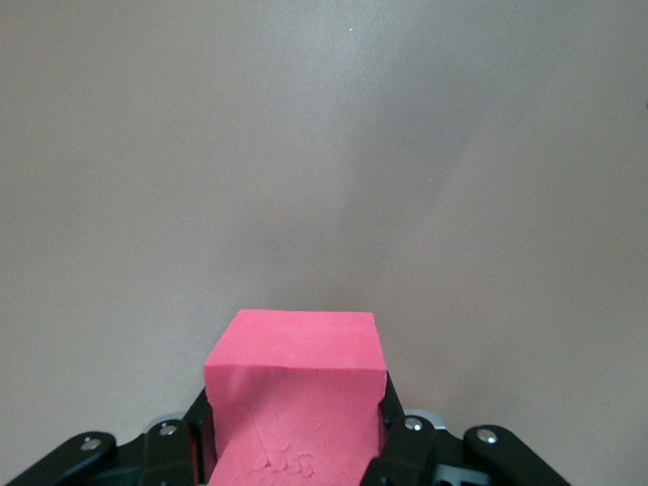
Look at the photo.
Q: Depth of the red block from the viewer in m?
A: Roughly 0.125 meters.
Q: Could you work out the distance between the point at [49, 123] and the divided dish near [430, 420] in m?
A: I'd need a view that shows the divided dish, and this one doesn't.
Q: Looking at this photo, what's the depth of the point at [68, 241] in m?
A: Roughly 0.327 meters.
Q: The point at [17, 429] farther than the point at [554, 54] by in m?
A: Roughly 0.061 meters.
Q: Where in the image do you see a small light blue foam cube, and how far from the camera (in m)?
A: I don't see any small light blue foam cube in this image.
